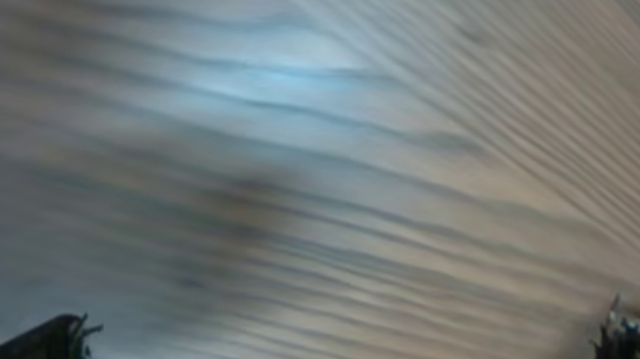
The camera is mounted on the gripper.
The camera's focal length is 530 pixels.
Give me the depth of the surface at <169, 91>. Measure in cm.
15.9
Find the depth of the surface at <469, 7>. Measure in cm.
18.6
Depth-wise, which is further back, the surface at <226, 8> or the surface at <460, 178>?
surface at <460, 178>
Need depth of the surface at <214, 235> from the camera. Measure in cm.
17.3
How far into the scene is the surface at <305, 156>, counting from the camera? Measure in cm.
17.8
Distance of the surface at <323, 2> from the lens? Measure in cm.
16.9
